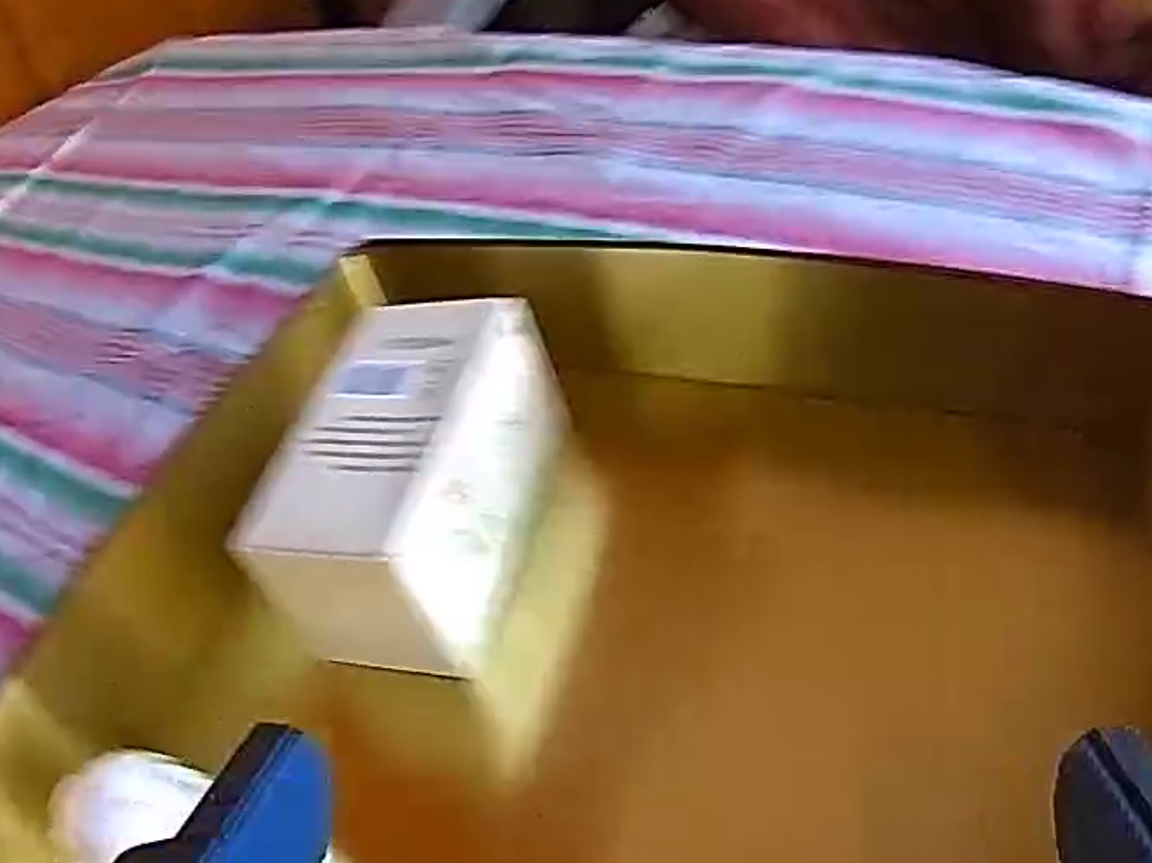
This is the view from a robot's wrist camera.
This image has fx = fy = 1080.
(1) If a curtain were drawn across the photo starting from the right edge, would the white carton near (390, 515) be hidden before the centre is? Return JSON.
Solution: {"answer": "no"}
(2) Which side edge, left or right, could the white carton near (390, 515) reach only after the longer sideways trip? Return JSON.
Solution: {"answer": "right"}
